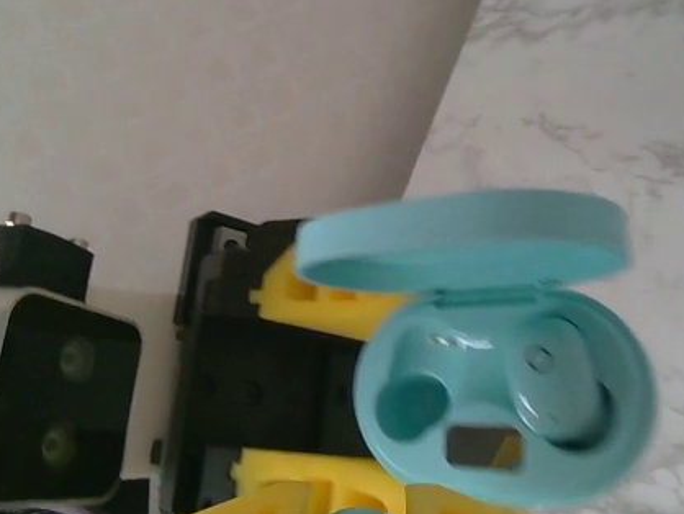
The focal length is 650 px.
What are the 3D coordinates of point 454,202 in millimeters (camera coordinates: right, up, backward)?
(17, 8, -95)

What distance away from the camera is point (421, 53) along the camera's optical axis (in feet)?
2.516

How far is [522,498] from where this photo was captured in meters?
0.113

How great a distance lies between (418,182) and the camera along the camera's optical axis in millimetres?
715

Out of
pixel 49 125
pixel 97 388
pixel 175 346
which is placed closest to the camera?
pixel 97 388

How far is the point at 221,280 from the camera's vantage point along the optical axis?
6.67 inches

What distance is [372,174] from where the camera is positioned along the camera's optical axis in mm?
782

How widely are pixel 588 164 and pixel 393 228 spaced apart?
0.468 meters

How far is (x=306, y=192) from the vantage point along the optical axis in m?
0.750

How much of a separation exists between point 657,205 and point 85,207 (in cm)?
51.2

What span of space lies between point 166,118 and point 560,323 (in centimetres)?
59.9

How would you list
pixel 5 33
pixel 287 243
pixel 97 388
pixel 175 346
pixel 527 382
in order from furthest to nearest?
pixel 5 33 → pixel 175 346 → pixel 287 243 → pixel 97 388 → pixel 527 382

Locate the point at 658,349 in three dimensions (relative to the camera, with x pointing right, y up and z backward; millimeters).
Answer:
(212, -62, -426)

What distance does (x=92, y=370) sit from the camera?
0.466ft

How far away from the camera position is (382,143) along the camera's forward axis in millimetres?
777

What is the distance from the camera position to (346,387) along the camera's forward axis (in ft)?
0.633

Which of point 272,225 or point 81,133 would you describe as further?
point 81,133

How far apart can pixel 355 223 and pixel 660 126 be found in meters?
0.445

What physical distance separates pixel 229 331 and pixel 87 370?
0.143 feet

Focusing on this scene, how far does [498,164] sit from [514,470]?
1.729ft

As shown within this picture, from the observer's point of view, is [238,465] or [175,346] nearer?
[238,465]

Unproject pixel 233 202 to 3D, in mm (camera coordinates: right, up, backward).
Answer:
(-119, 60, -712)
